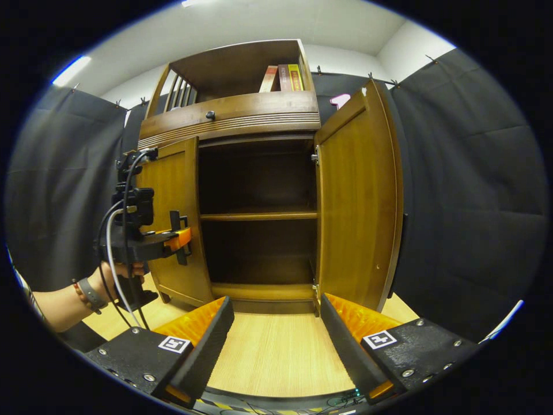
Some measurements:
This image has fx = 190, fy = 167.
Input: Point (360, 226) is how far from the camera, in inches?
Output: 9.2
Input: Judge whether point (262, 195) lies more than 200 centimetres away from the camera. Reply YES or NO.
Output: NO
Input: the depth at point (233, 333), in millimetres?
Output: 420
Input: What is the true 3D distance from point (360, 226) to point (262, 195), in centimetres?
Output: 65.8
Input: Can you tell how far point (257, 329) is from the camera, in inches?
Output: 17.7
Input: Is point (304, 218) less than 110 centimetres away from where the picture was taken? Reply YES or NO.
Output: YES
